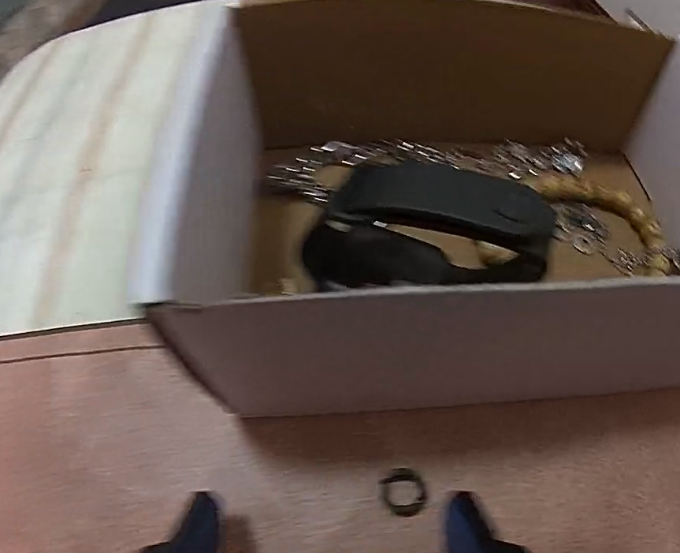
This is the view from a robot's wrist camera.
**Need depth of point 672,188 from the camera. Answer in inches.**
Estimated at 6.5 in.

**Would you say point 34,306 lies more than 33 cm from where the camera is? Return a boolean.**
False

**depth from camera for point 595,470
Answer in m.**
Maybe 0.125 m.

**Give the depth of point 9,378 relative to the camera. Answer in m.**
Roughly 0.149 m from the viewpoint.

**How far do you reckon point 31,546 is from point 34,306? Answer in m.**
roughly 0.093 m

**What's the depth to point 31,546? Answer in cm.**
Point 31,546 sits about 11.5 cm away.

